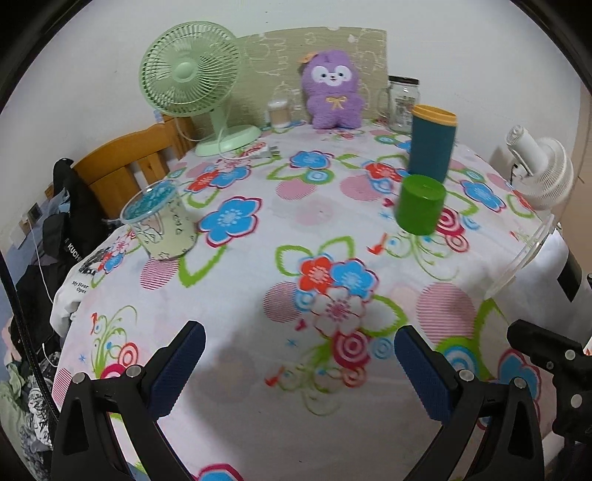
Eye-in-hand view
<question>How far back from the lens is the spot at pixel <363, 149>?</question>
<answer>I'd estimate 371 millimeters.</answer>
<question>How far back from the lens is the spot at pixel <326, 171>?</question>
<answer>I'd estimate 321 millimeters.</answer>
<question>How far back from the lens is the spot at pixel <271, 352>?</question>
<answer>I'd estimate 154 millimeters.</answer>
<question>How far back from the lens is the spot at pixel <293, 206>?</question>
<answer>I'd estimate 268 millimeters.</answer>
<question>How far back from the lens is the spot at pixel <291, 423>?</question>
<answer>I'd estimate 118 millimeters.</answer>
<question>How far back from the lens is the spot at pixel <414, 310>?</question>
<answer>I'd estimate 159 millimeters.</answer>
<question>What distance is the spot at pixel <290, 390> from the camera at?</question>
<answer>134 millimeters or so.</answer>
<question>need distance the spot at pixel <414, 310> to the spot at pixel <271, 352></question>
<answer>It's about 115 millimeters.</answer>
